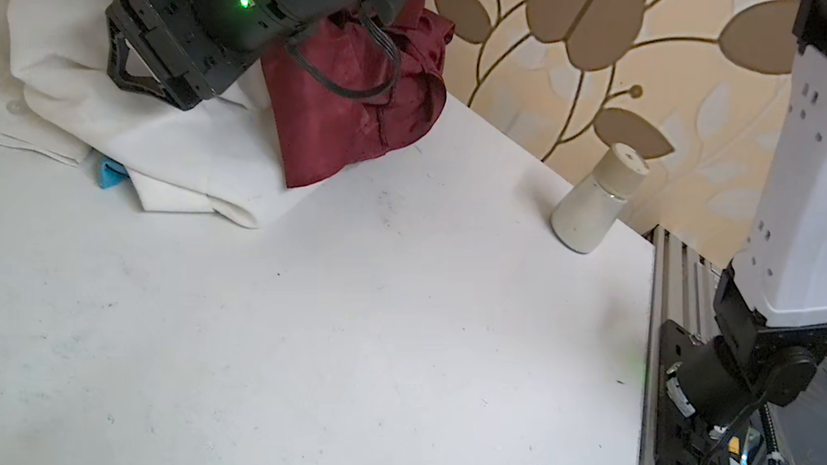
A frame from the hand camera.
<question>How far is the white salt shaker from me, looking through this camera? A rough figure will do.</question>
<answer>610 mm.</answer>
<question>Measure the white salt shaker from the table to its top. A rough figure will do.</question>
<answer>Its top is 111 mm up.</answer>
